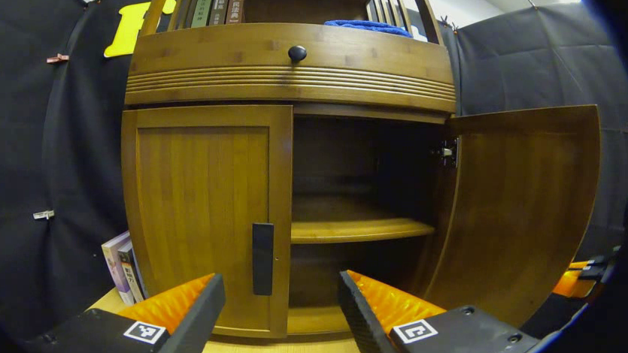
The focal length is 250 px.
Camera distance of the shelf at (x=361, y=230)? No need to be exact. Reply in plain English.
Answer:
Roughly 399 millimetres.
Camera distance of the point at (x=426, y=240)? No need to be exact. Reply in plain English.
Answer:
Roughly 423 millimetres.
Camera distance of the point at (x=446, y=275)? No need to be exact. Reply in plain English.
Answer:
Roughly 342 millimetres.
